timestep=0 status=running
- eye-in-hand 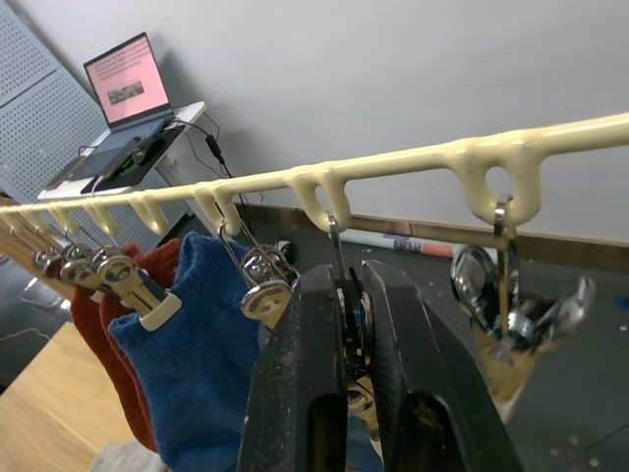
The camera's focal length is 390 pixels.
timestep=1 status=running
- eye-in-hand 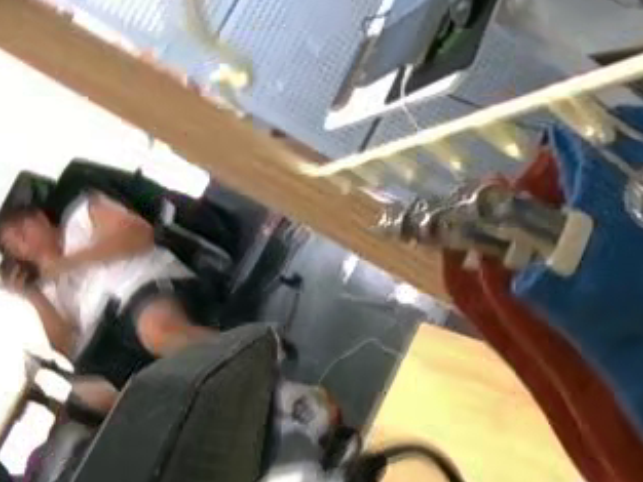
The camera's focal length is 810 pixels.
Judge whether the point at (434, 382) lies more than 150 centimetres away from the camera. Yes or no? no
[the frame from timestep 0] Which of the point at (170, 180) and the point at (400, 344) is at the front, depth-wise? the point at (400, 344)
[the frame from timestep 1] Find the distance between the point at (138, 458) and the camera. roughly 7.3 centimetres
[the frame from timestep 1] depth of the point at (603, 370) roughly 28.0 centimetres
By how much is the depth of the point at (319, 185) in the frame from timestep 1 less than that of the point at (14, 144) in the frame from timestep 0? 81.0 centimetres
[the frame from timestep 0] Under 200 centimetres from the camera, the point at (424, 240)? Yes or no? yes
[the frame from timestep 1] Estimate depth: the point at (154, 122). roughly 57.0 centimetres
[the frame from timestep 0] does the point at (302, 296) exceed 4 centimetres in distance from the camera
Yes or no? yes
